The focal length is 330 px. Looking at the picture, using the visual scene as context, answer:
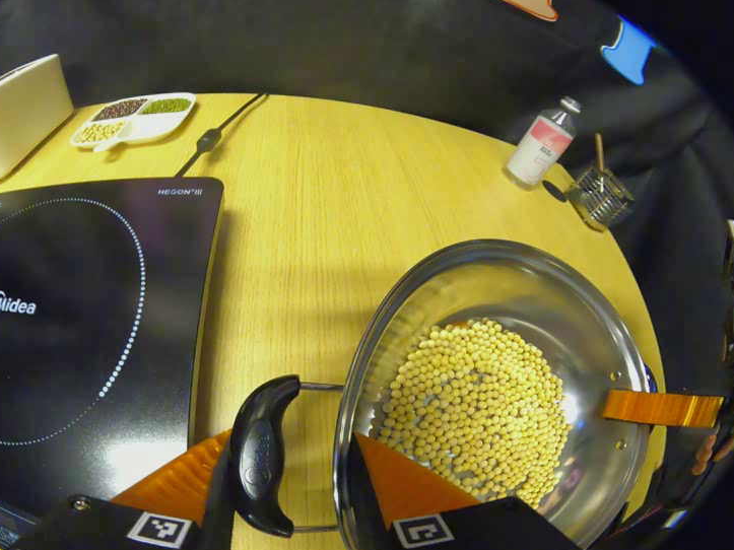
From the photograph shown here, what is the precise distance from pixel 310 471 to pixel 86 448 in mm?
131

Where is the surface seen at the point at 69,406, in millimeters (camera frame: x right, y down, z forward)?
(-146, 74, 98)

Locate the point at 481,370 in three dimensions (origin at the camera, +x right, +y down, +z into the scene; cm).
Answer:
(8.8, 7.7, 22.2)

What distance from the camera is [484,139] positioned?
0.49 m

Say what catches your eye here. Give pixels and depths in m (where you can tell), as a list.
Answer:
- curved black pot handle [260,452]: 0.100 m
- flat black induction cooktop [51,328]: 0.114 m
- pink label [545,136]
- round stainless-steel pot [420,307]: 0.200 m
- yellow wooden bench [305,217]: 0.274 m
- cream toaster [2,119]

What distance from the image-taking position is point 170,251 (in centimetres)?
16.8

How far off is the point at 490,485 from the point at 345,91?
547 mm

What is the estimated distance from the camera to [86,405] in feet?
0.34

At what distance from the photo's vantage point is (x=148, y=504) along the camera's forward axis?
0.06 metres

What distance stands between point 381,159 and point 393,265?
16.7cm

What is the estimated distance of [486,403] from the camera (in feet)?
0.68

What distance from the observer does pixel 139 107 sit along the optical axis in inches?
12.16

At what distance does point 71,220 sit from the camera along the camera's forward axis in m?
0.15

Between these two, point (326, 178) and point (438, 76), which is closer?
point (326, 178)

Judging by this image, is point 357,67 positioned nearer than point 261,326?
No

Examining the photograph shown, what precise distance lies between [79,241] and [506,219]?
0.42 meters

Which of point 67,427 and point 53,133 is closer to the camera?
point 67,427

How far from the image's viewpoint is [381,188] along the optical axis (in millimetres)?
327
